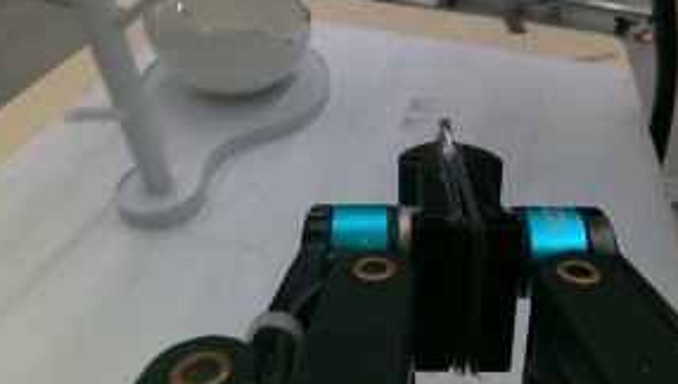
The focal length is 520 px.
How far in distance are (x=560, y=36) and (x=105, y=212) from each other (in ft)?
1.73

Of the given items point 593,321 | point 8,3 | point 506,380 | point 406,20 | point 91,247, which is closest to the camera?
point 593,321

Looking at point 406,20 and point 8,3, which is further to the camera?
point 8,3

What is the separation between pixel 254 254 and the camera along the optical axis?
350 mm

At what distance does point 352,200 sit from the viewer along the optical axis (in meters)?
0.39

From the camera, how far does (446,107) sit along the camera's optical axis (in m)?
0.47

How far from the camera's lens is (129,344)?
305 millimetres

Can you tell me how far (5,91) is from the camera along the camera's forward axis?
1692 millimetres

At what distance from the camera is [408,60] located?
53.2 cm

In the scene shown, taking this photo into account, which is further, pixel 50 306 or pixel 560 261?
pixel 50 306

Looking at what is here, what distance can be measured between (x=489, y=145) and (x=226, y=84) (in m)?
0.23

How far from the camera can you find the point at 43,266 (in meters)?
0.35

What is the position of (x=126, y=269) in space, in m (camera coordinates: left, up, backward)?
(0.132, -0.048, -0.344)

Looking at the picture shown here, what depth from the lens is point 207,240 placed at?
0.36 metres

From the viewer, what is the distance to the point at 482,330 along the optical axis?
0.08 metres

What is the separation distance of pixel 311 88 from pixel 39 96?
264 millimetres

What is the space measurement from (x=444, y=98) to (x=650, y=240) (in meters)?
0.22

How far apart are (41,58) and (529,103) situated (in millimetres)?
1845

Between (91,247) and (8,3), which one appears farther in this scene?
(8,3)

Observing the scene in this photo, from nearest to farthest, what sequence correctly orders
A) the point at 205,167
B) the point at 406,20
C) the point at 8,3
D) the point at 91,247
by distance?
1. the point at 91,247
2. the point at 205,167
3. the point at 406,20
4. the point at 8,3

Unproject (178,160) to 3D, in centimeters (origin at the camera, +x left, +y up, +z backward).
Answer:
(11.8, 2.5, -39.9)

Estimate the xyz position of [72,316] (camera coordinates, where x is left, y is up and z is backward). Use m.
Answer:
(0.153, -0.071, -0.320)

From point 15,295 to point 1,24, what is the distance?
2.08 metres
